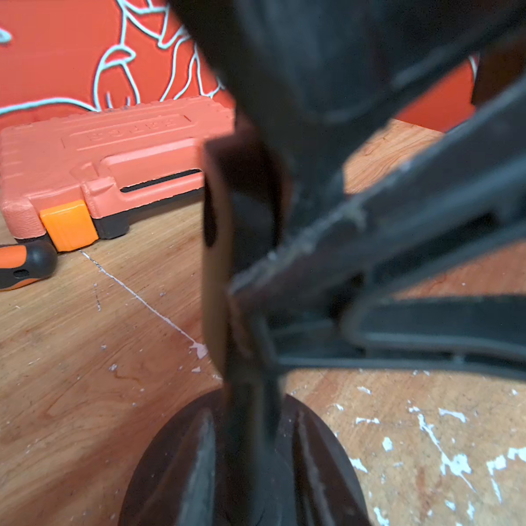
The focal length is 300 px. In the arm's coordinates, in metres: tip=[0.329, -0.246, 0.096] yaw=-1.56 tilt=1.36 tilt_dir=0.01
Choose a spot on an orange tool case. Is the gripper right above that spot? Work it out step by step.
Orange tool case: at (44, 173)
Going straight down, the gripper lands at: (252, 499)
Offset right in the image ≈ -0.187 m
Offset up in the image ≈ 0.207 m
Image right, in the arm's axes = (cos(yaw), sin(yaw)) = (cos(-1.56), sin(-1.56)) = (0.011, -1.000)
Image up, in the arm's axes = (-sin(yaw), cos(yaw)) = (1.000, 0.011)
Move = offset right × image right + offset up × image up = -0.187 × (0.011, -1.000) + 0.207 × (1.000, 0.011) = (0.205, 0.189) m
Goal = tip + move = (0.329, -0.246) + (0.205, 0.189) = (0.534, -0.057) m
Length of the move = √(0.205² + 0.189²) = 0.279 m
Lined up (within 0.02 m)? 0.279 ≥ 0.02, so no
